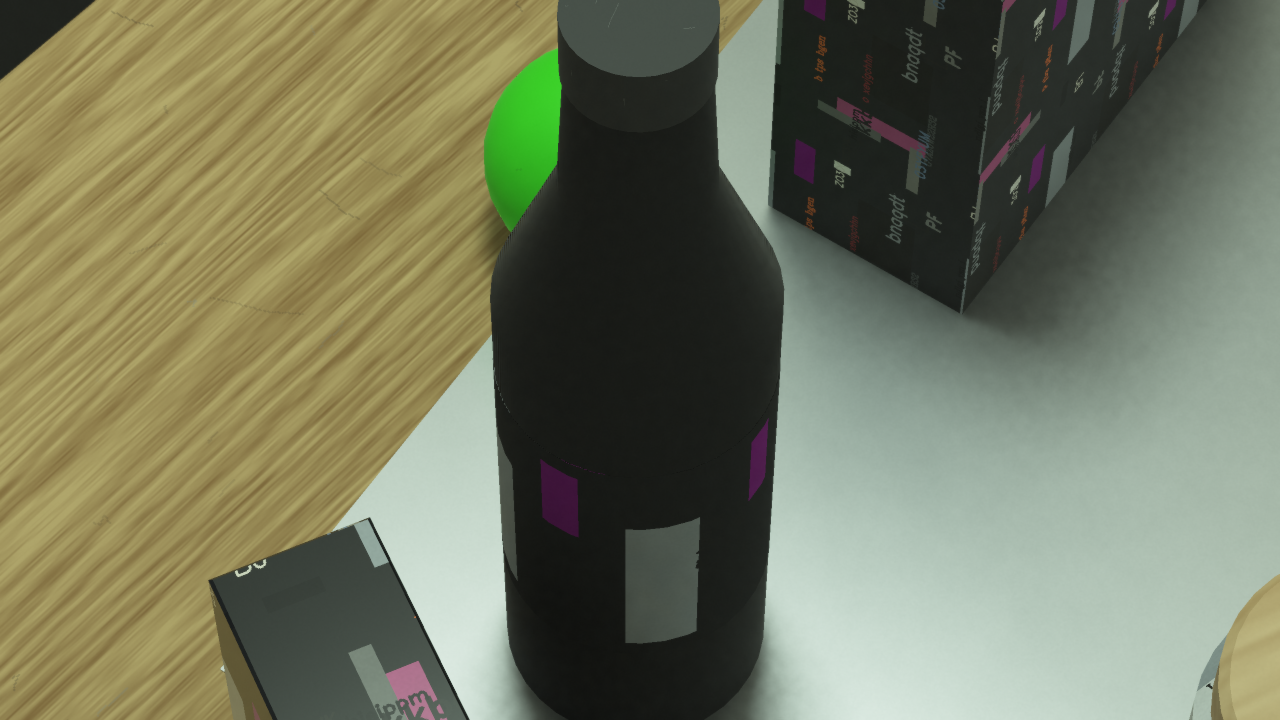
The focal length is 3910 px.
The bottle seen at (636, 383) is at a depth of 78 cm.
The depth at the spot at (699, 481) is 81 cm.
Depth comparison of the spot at (1274, 254) and the spot at (363, 602): the farther is the spot at (1274, 254).
